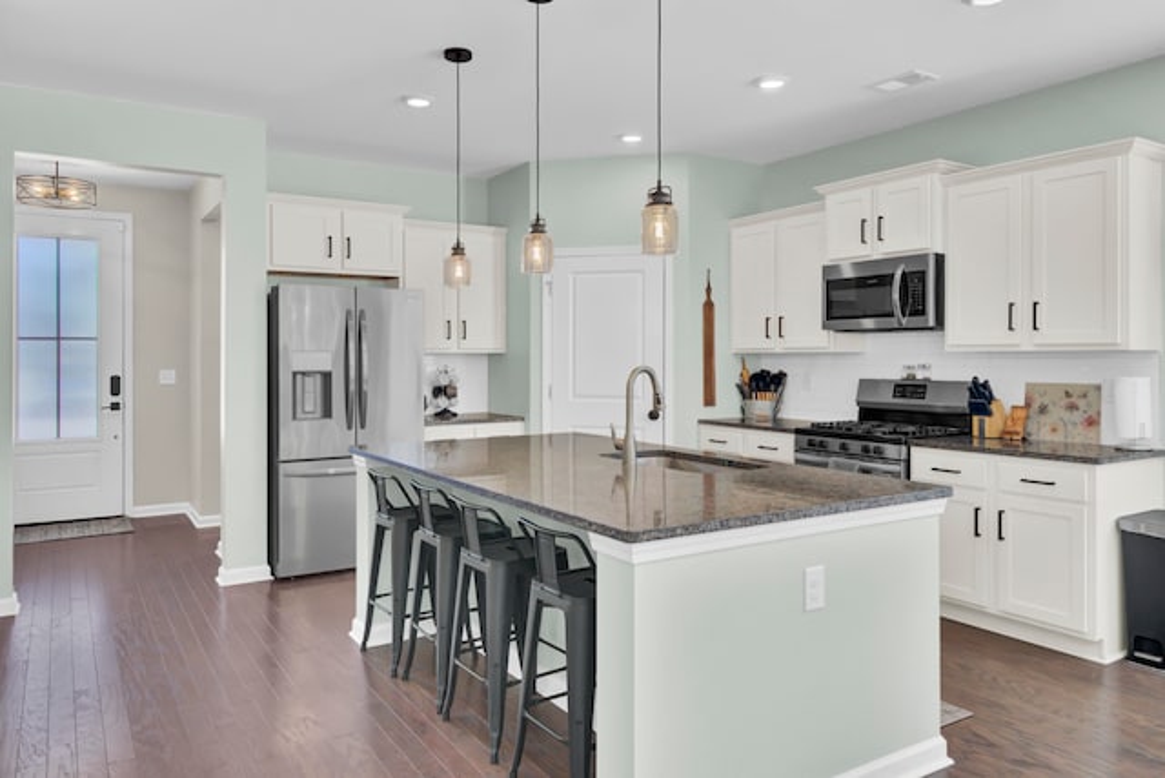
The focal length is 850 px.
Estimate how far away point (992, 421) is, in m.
4.418
